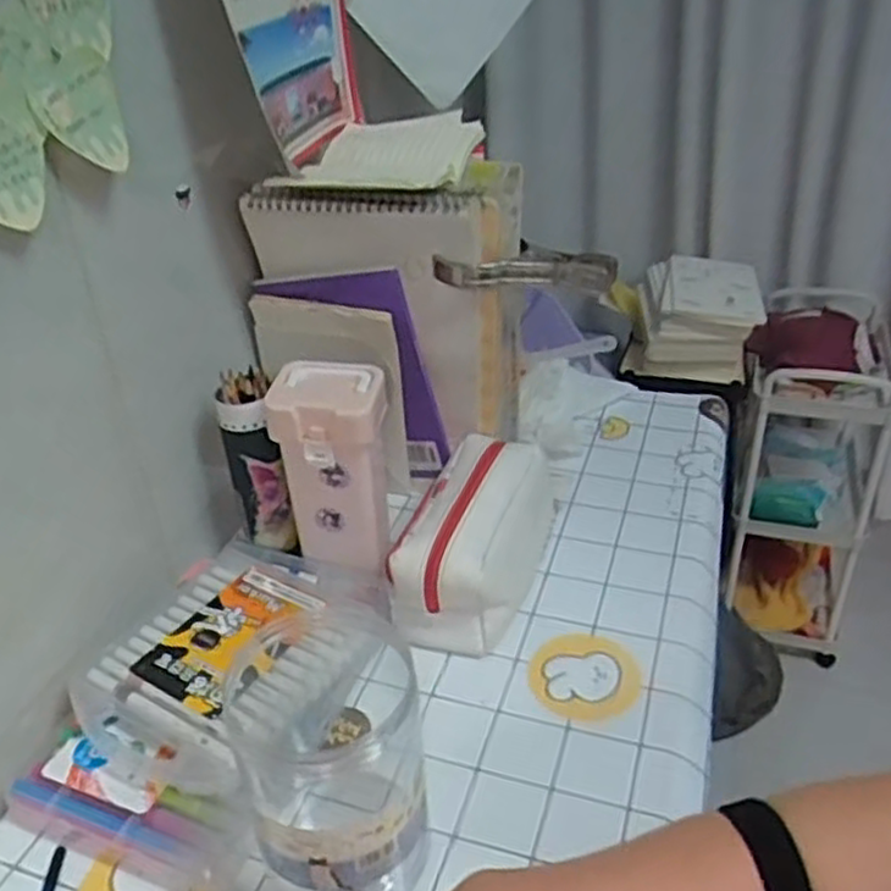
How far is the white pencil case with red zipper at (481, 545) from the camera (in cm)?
69.4
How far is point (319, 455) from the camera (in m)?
0.64
